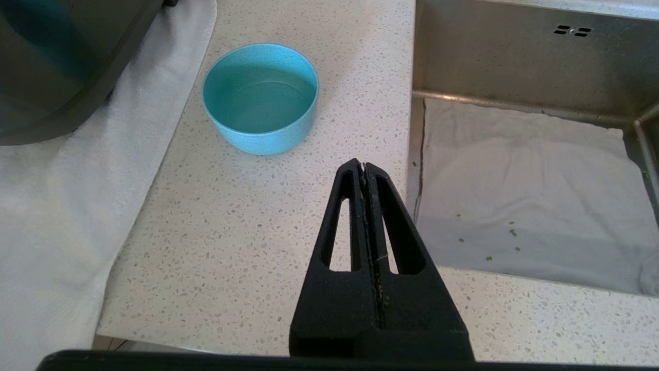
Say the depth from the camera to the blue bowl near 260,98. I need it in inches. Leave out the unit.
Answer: 13.9
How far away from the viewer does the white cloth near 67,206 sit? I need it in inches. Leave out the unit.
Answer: 12.3
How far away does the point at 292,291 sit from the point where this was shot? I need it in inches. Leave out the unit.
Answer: 11.4
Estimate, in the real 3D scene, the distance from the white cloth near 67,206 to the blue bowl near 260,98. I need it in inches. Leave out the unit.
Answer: 8.3
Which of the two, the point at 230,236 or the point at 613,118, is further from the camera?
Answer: point at 613,118
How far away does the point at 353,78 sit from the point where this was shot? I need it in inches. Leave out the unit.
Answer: 15.1
